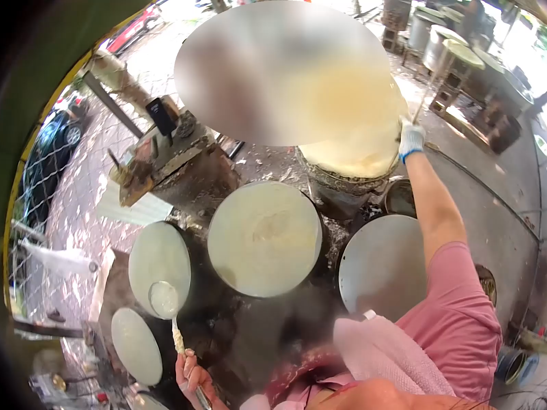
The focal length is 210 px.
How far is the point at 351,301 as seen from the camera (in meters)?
0.55

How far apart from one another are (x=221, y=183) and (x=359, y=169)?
66.7 cm

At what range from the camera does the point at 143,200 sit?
3.918 ft

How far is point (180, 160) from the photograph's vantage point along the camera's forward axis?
737 mm

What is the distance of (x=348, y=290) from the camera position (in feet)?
1.86

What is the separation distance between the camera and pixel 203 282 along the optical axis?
0.88 m

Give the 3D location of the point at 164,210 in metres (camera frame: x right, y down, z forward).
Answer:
(-0.874, 0.028, 1.528)

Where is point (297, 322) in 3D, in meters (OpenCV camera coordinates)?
(0.138, 0.751, 1.187)

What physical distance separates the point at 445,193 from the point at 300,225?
1.446 ft

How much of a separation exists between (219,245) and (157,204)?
907 millimetres

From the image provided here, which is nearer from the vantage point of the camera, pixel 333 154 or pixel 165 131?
pixel 333 154

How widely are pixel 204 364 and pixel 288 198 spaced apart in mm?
1550

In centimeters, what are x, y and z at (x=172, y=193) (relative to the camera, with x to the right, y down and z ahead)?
(-42.8, -5.1, 81.5)

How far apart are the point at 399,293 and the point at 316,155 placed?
496mm

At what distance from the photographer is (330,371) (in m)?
0.26

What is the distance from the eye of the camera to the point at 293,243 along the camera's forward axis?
0.65 m

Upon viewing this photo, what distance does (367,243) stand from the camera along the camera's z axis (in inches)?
23.08

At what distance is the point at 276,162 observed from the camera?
64.08 inches

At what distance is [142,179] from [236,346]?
1.29 m

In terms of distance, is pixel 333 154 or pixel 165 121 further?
pixel 165 121
